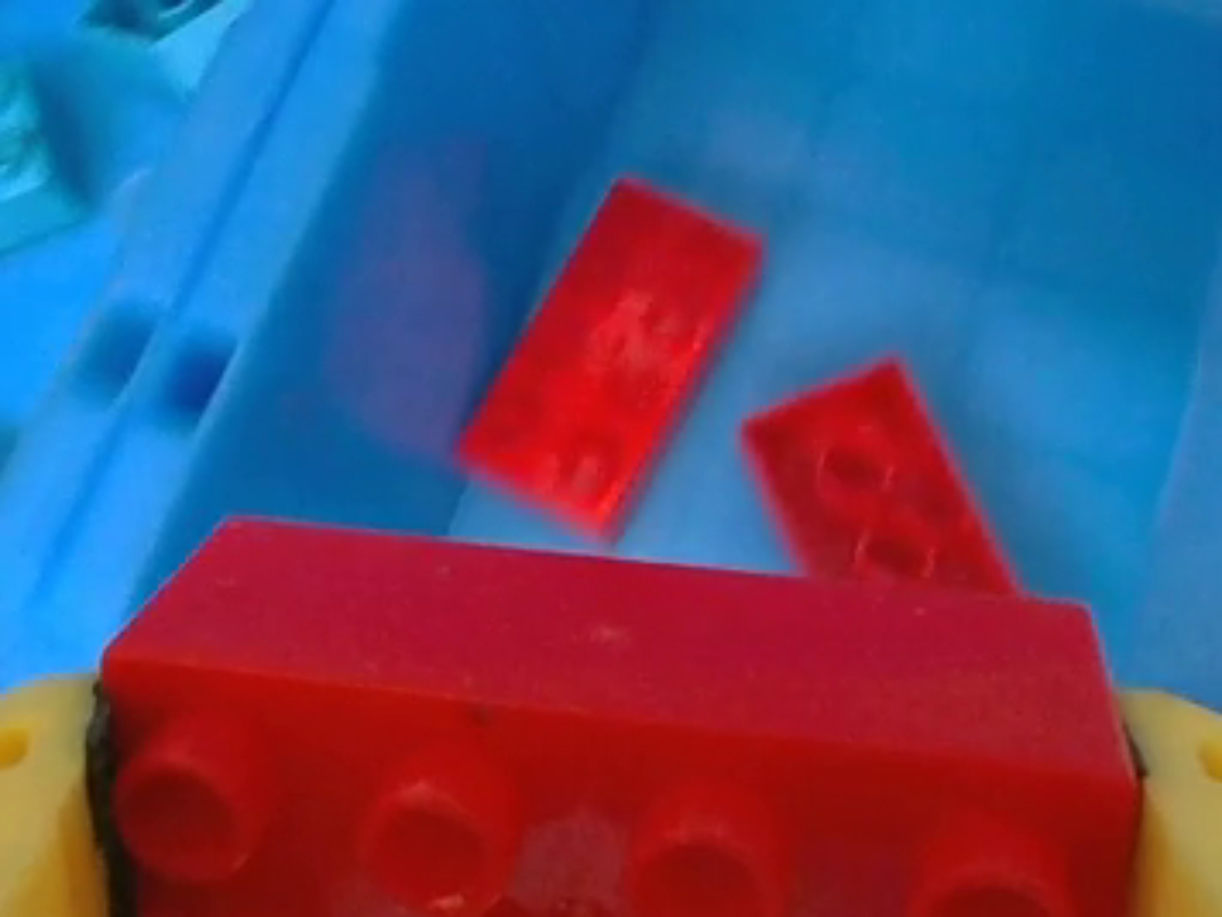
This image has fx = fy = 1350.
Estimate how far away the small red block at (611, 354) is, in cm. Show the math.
Actual span ≈ 6.2 cm
Edges: (532, 498), (691, 209)
Span in pixels = √((691 − 532)² + (498 − 209)²) = 330 px
Depth = focal length × actual span / span in pixels = 1350 × 6.2 / 330 = 25.4 cm
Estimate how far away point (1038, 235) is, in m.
0.268
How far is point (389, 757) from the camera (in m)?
0.077
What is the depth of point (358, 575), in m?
0.086
